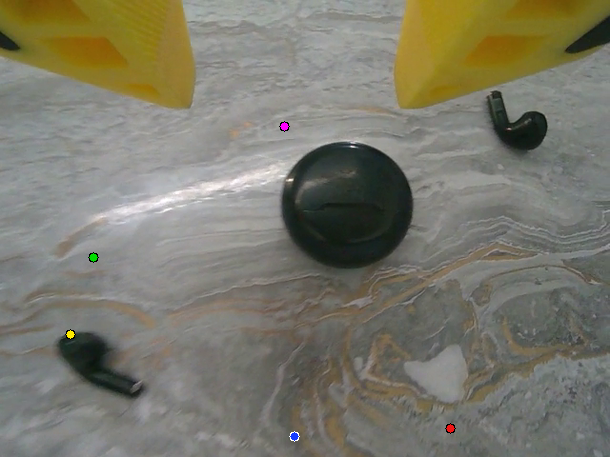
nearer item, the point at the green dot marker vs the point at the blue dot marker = the point at the blue dot marker
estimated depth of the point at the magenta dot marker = 17.1 cm
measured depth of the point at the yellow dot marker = 13.6 cm
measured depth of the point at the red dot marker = 12.8 cm
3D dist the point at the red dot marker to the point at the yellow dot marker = 14.0 cm
